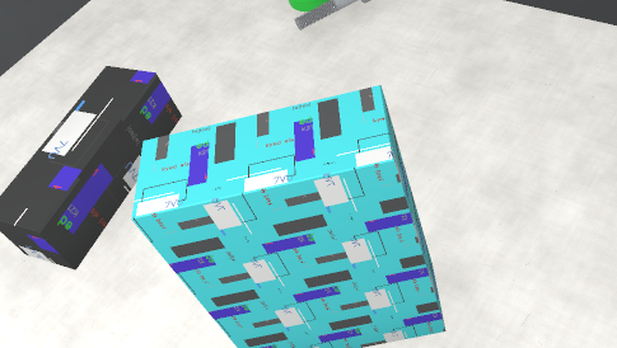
Question: What is the depth value of the bolt seen at (339, 3)? (in centimetres) A rough figure will do. Leave out the unit.
Answer: 80

Question: What distance is pixel (172, 245) from the camera at? (in centimetres) A rough figure will do. Leave out the unit.
Answer: 43

Question: What's the camera's distance to the box seen at (294, 227)? (in centimetres) A rough figure will do. Leave out the unit.
Answer: 43

Question: camera to pixel (312, 17) distance pls
(in centimetres) A rough figure will do. Leave out the unit.
Answer: 80

Question: Is distance camera to pixel (112, 130) smaller than 200 cm? Return a boolean.
Answer: true

Question: Farther one, pixel (321, 222) or pixel (333, 334)?
Answer: pixel (333, 334)

Question: So how far away from us is pixel (434, 118) in this picture? (in centimetres) A rough figure will do. Leave out the unit.
Answer: 68

Question: Give an estimate of the distance between the bolt seen at (339, 3) and the box seen at (294, 227). (in centimetres) A rough figure will do. Leave out the unit.
Answer: 44

